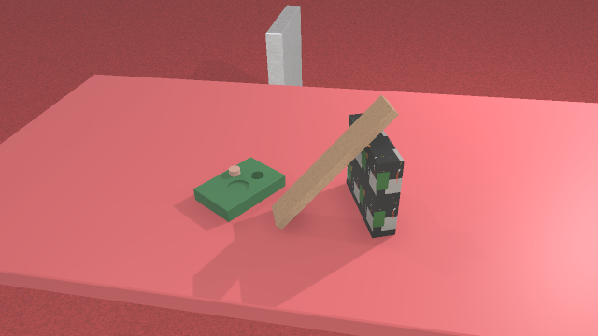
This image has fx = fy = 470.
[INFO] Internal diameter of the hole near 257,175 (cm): 2
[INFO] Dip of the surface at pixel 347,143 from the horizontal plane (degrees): 46
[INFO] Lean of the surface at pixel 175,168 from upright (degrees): 90
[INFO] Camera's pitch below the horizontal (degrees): 34
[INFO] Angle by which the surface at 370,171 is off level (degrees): 90
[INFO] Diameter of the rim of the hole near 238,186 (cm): 4
